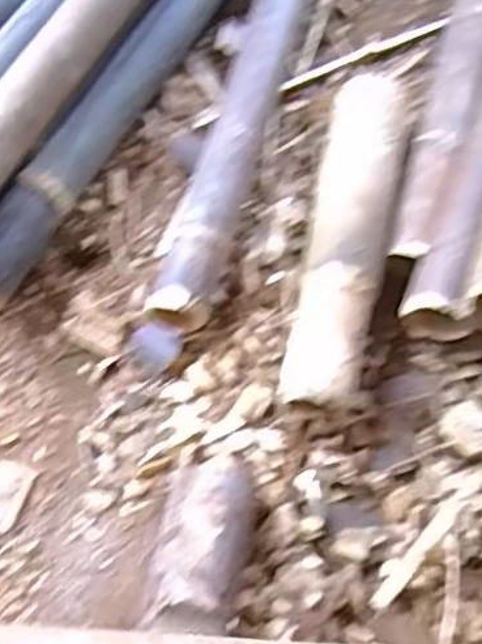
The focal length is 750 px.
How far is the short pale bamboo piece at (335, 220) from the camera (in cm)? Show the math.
Opposite edges: (379, 73), (316, 405)
Actual span ≈ 31.8 cm
Apparent span = √((379 - 316)² + (405 - 73)²) = 338 px
Depth = focal length × actual span / apparent span = 750 × 31.8 / 338 = 70.6 cm
